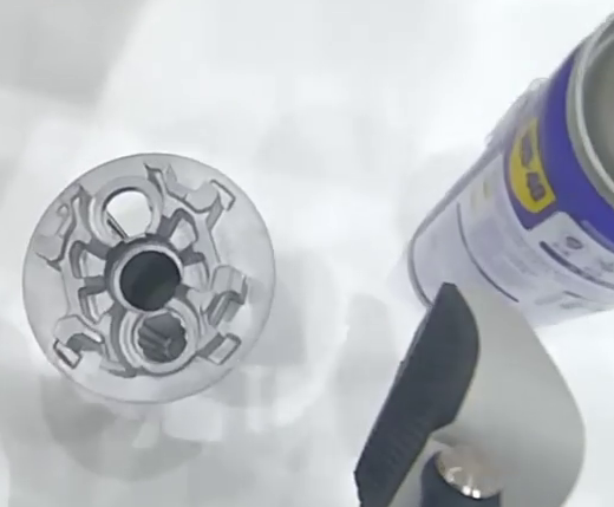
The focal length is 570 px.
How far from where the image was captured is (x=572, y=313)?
14.1 centimetres

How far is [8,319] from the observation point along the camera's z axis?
17.6cm

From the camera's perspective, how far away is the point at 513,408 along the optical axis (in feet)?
0.282

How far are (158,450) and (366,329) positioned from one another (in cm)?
7.4

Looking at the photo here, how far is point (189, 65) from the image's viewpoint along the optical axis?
0.652 ft

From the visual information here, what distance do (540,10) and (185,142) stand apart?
0.125 m

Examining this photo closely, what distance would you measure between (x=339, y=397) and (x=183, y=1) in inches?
5.78

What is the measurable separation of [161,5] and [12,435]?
0.524ft

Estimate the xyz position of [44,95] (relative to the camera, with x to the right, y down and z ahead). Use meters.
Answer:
(-0.096, -0.055, 0.194)

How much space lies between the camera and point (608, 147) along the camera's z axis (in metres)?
0.095

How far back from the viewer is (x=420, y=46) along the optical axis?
8.02 inches

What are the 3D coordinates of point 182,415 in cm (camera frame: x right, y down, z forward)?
(-4.0, 5.3, 17.4)

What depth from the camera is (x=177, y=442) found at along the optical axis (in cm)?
17.2

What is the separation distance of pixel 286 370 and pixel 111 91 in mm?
114

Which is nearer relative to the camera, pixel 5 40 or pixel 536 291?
pixel 536 291

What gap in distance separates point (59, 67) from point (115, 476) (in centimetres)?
14.4

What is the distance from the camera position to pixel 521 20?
20.7 cm

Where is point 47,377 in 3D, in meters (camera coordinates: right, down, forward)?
(-0.085, 0.044, 0.173)

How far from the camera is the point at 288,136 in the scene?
0.195 m
